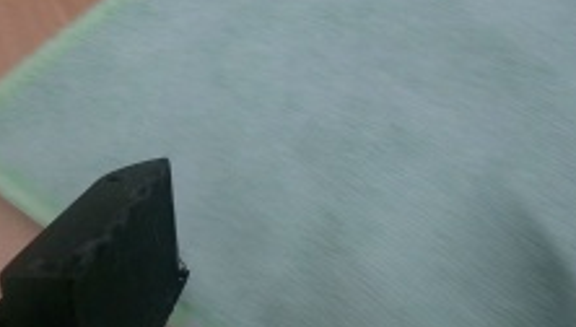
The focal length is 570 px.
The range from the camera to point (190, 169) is 5.9 inches.
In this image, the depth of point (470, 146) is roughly 5.2 inches.
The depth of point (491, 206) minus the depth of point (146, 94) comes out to -1.5 inches.
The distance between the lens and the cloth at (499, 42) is 5.7 inches.
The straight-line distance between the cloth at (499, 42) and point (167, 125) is 3.6 inches.
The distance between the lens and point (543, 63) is 5.5 inches.
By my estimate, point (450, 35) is 5.9 inches from the camera.
